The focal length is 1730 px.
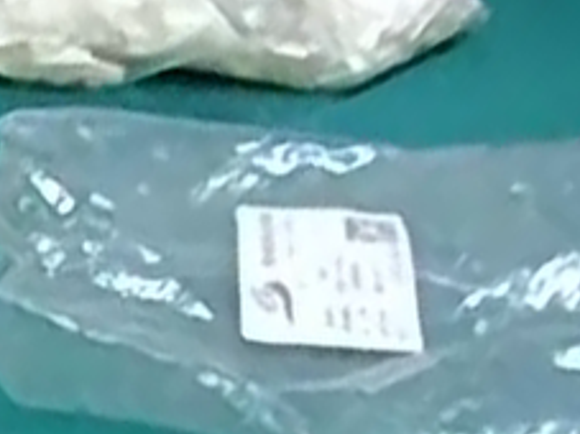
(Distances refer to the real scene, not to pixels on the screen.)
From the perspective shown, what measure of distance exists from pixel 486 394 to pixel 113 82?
267 mm

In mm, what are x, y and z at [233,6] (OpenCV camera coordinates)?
(-22, -81, 659)

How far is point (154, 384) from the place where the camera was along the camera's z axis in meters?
0.511

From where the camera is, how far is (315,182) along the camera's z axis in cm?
65.8

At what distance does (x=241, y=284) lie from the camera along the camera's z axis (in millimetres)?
592

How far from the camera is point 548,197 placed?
2.128ft

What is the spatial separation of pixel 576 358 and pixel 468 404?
51 mm

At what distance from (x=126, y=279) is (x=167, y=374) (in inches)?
2.57

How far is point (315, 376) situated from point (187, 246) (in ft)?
0.283

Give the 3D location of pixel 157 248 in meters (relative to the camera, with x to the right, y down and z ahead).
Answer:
(-0.046, 0.011, 0.591)

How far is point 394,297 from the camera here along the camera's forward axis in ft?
1.928

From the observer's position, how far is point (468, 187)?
2.133 feet

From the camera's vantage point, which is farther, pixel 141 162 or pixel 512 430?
pixel 141 162

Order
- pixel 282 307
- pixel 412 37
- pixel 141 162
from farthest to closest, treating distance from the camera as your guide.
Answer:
pixel 412 37
pixel 141 162
pixel 282 307

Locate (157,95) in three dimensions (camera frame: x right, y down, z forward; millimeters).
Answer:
(-58, -53, 746)

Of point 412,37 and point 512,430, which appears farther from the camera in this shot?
point 412,37

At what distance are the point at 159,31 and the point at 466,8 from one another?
15.3 cm

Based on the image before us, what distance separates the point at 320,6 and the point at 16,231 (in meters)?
0.236

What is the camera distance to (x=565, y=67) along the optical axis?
3.427 feet

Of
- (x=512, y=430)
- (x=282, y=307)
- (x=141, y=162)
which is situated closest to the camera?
(x=512, y=430)

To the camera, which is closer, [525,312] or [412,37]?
[525,312]

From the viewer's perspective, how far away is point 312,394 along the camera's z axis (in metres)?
0.523

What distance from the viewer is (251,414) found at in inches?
20.22
